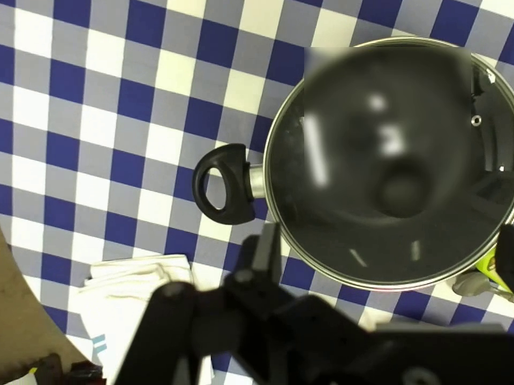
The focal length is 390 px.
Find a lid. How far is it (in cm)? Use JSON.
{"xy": [397, 174], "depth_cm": 32.9}
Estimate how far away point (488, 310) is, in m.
0.55
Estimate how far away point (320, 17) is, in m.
0.43
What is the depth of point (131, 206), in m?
0.51
